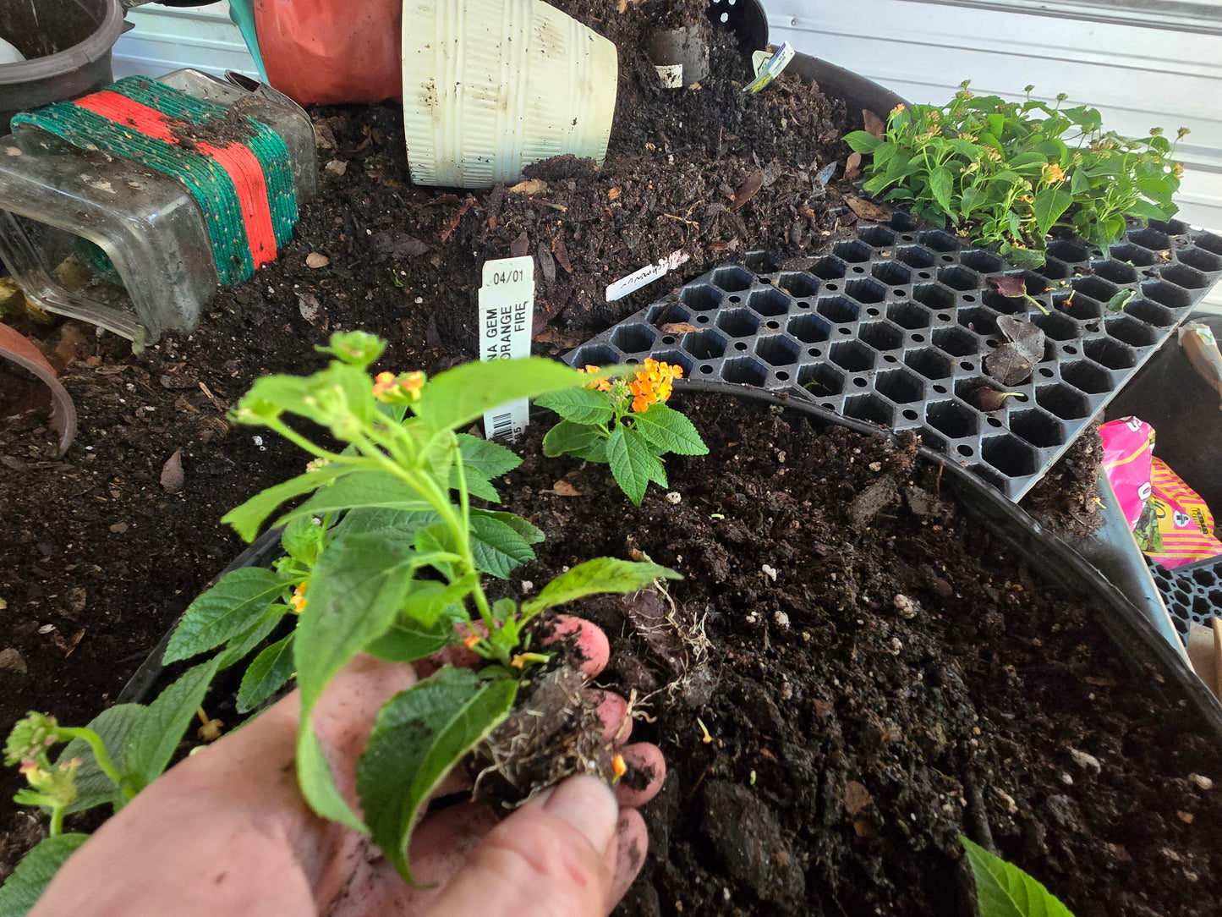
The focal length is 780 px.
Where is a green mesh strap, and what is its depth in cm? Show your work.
Location: (189, 161)
Endpoints: (54, 104), (293, 222)
Size in the image = sqrt((293 - 54)^2 + (222 - 104)^2) = 267 px
Actual size: about 15.6 cm
Depth = focal length * actual size / size in the image = 780 * 15.6 / 267 = 45.6 cm
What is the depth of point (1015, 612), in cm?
37.3
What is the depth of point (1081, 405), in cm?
46.5
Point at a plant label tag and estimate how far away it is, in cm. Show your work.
Location: (506, 332)
Endpoints: (504, 438), (508, 260)
Size in the image = sqrt((508 - 504)^2 + (438 - 260)^2) = 178 px
Actual size: about 8.8 cm
Depth = focal length * actual size / size in the image = 780 * 8.8 / 178 = 38.6 cm
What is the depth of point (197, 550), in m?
0.405
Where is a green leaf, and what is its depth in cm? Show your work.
Location: (340, 636)
Endpoints: (310, 804), (369, 533)
Size in the image = sqrt((369 - 310)^2 + (804 - 533)^2) = 277 px
Actual size: about 6.8 cm
Depth = focal length * actual size / size in the image = 780 * 6.8 / 277 = 19.1 cm
